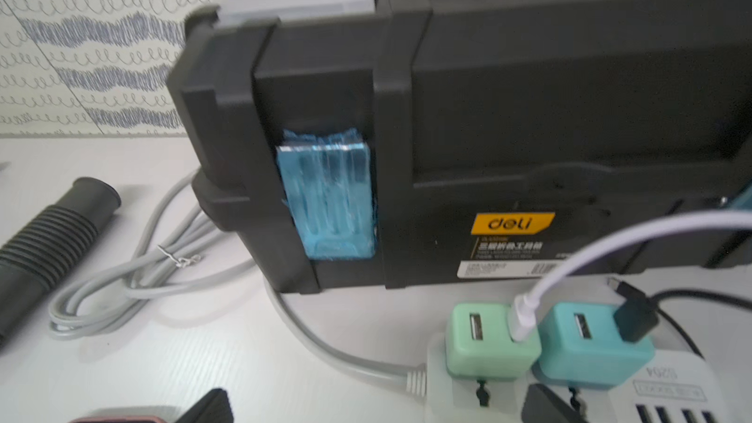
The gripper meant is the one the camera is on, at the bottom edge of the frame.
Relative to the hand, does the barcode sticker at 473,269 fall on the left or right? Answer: right
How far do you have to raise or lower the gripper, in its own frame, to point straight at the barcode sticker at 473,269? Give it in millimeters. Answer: down: 42 millimeters
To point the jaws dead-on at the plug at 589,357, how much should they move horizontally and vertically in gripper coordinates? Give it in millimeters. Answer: right: 99 millimeters / down: 28 millimeters
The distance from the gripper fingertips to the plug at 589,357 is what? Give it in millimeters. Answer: approx. 112 millimeters
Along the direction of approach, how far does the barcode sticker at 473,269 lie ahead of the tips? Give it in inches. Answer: approx. 5.2 inches
